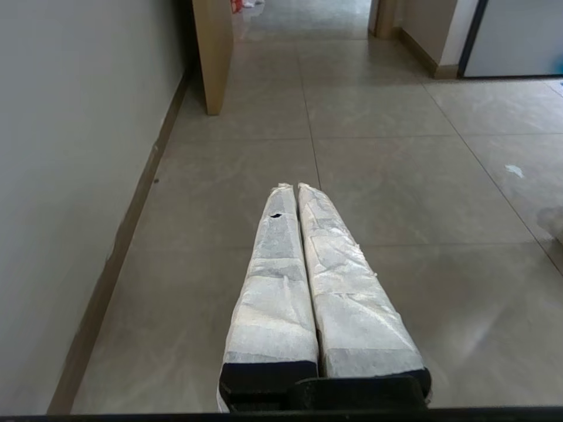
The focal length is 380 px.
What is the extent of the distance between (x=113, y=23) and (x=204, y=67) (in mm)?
564

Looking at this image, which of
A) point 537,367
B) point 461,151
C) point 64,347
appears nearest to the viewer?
point 64,347

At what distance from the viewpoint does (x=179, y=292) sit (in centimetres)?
98.7

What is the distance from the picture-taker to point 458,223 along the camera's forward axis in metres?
1.199

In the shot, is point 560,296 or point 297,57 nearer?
point 560,296

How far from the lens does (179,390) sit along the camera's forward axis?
79.5 cm

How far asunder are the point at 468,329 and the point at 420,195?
50.1 cm

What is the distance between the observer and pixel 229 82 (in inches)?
79.30

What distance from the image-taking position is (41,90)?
27.43 inches

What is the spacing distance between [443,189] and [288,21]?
2.072 meters

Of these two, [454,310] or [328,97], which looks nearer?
[454,310]

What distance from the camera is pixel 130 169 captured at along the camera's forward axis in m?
1.161

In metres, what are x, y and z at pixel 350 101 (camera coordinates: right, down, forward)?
(0.323, -0.519, 1.836)

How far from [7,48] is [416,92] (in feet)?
5.701

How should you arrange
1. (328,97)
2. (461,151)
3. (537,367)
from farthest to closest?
1. (328,97)
2. (461,151)
3. (537,367)

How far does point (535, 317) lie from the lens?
949 mm

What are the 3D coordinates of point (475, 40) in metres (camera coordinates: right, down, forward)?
(0.918, -0.812, 1.868)

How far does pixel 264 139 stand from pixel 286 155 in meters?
0.145

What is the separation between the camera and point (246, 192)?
1.304 metres

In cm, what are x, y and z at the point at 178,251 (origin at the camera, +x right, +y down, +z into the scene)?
(-29.9, 11.9, 109.6)

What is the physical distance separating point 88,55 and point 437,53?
172.9cm

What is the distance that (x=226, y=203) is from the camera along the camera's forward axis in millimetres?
1260

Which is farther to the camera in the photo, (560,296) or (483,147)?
(483,147)
